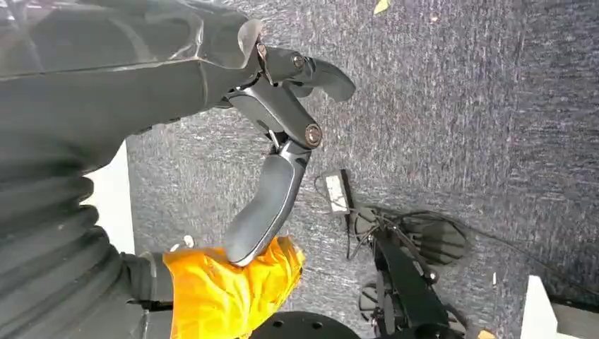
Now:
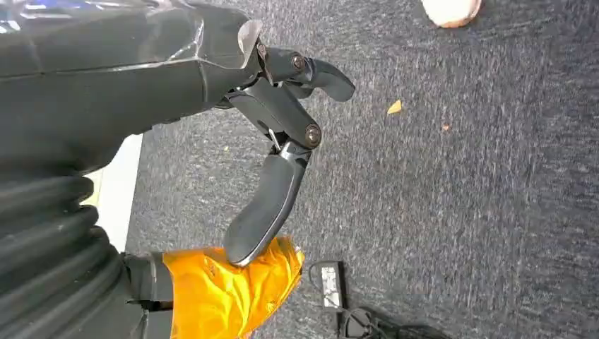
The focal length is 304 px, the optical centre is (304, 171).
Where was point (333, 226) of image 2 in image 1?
[332, 137]
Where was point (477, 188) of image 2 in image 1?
[468, 76]
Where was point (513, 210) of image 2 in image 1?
[503, 91]
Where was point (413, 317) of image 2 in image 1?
[415, 206]
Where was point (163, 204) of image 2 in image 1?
[158, 149]
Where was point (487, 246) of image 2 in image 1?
[479, 130]
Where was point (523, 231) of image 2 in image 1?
[512, 109]
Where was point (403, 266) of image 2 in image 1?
[402, 163]
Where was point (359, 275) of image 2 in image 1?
[361, 178]
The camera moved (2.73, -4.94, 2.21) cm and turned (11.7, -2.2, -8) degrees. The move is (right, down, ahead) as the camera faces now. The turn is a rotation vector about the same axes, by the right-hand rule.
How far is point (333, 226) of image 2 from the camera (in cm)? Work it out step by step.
Match in image 1: (332, 137)
Lens distortion: small
Without the rotation = (332, 137) rotated by (-11.7, 2.2, 8) degrees = (344, 204)
Parallax in y = 204 - 226 = -22 px
Pixels from centre = 204 - 171 = 33 px
Depth = (focal length * move down - pixels from centre * move ahead) / parallax = (304 * (-4.94) - 33 * 2.21) / (-22) = (-1501.76 - 72.93) / (-22) = -1574.69 / (-22) = 71.6 cm
